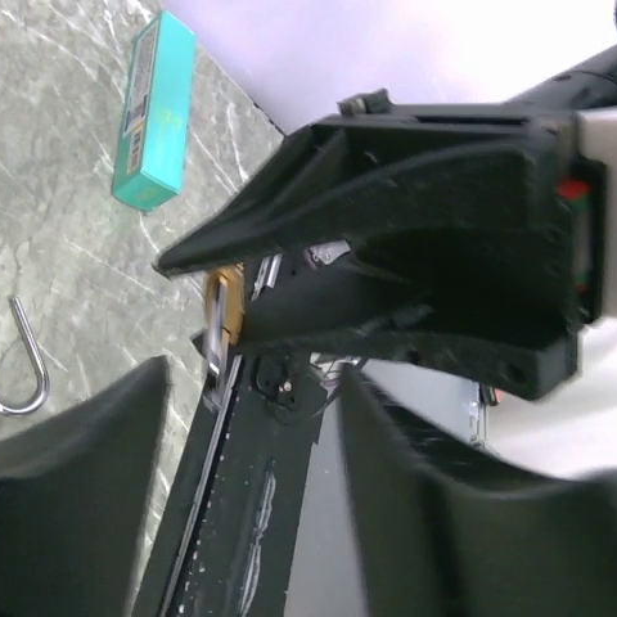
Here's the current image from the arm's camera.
1. How long is a straight line from the fingertips to the teal box @ column 154, row 111?
A. 14 inches
B. 7 inches
C. 28 inches
A
2. Where's the held padlock @ column 226, row 309 relative to the claw, left or right?
A. right
B. left
B
3. How much does the wrist need to advance for the fingertips to be even with the held padlock @ column 226, row 309? Round it.
1 inch
